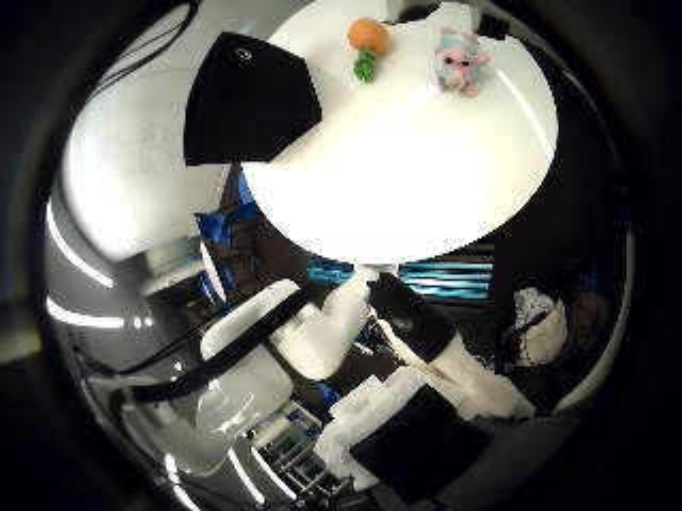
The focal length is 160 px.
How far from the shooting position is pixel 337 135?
1.082ft

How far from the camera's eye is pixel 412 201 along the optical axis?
28.9 centimetres

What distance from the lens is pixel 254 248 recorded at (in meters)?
2.50

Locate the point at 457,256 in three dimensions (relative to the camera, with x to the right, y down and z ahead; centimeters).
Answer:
(28.3, 1.4, 32.7)

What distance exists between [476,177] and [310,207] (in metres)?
0.40

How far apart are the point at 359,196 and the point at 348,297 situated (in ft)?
0.73

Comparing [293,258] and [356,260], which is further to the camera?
[293,258]

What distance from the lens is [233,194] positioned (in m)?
2.54

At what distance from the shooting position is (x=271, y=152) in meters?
0.43

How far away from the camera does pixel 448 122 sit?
196mm

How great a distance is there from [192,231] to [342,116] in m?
4.68

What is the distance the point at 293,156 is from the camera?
42.8 centimetres

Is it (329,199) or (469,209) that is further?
(329,199)

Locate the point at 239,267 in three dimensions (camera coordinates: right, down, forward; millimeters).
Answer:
(-2199, 370, 3178)

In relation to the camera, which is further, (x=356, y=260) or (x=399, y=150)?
(x=356, y=260)

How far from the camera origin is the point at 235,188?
95.52 inches

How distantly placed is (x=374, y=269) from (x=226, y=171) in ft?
11.03

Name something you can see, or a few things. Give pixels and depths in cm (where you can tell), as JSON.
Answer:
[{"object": "pastel plush toy", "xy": [459, 58]}, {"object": "carrot toy", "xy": [369, 37]}, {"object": "black container", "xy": [248, 99]}, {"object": "white tabletop", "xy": [427, 169], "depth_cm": 25.3}]
